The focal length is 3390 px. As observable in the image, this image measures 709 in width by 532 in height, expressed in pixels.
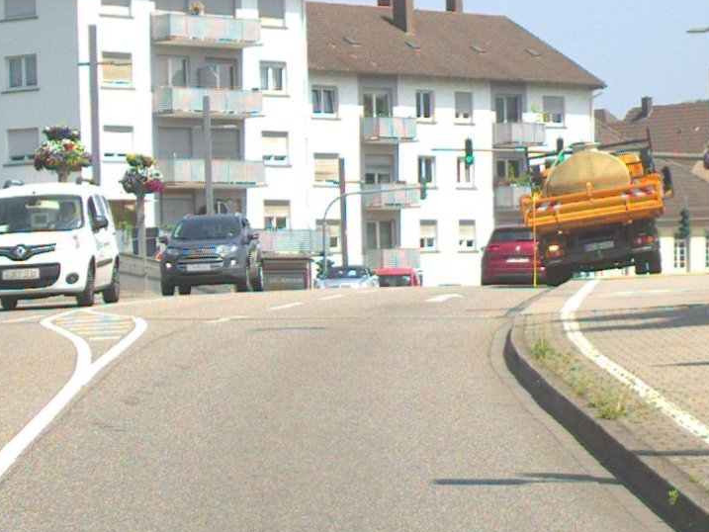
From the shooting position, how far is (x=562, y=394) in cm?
2354

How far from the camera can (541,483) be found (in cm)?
1731

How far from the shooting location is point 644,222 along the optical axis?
2312 inches

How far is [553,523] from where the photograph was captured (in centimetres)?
1550

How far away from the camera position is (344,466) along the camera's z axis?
1809 centimetres

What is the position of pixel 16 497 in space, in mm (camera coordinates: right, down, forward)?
(-1647, 1122, 16505)

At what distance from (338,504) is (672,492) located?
1.61m

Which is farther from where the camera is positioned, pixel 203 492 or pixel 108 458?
pixel 108 458

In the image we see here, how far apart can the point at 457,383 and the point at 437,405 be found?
2.59 metres

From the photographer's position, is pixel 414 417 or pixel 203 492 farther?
pixel 414 417

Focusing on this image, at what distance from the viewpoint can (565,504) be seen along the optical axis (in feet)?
53.2

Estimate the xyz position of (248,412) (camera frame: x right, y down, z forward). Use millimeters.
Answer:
(-683, 942, 21886)

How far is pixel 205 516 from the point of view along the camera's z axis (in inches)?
617

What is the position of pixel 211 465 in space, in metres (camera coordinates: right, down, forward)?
(-0.77, 1.06, 18.18)

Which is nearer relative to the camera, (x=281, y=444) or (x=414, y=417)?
(x=281, y=444)

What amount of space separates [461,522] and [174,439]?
4.59 meters

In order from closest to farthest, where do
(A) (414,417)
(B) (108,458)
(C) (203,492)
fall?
1. (C) (203,492)
2. (B) (108,458)
3. (A) (414,417)

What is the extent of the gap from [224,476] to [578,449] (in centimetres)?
250

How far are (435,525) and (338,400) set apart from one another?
292 inches

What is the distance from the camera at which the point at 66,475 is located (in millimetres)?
17531

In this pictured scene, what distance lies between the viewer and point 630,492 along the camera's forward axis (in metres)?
16.9

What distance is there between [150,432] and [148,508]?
4.48 meters

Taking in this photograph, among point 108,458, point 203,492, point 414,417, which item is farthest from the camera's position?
point 414,417
